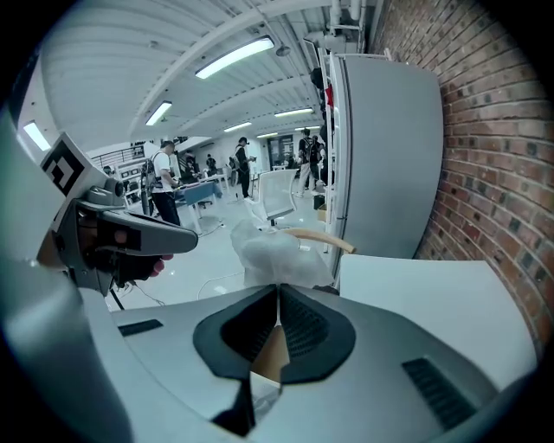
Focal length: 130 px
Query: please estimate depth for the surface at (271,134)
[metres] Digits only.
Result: 4.08
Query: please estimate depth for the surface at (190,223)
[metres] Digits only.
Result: 2.35
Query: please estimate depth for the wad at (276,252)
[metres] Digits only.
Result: 0.11
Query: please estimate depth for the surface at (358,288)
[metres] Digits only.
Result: 0.24
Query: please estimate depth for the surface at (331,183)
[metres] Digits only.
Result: 1.11
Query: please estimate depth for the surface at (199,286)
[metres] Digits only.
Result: 1.11
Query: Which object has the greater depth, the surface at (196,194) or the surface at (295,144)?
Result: surface at (295,144)
